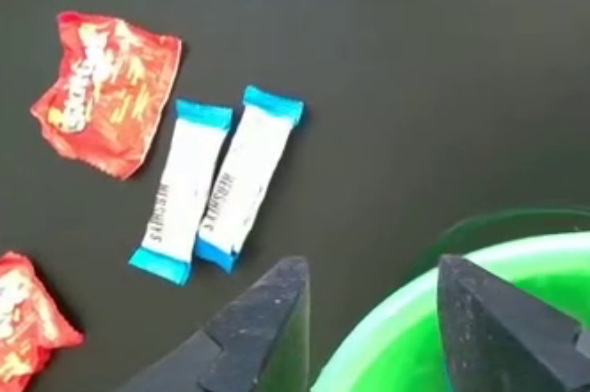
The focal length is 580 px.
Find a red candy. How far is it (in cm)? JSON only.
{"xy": [96, 110], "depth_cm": 31.8}
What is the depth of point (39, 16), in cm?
34.1
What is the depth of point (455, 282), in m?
0.093
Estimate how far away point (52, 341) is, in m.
0.329
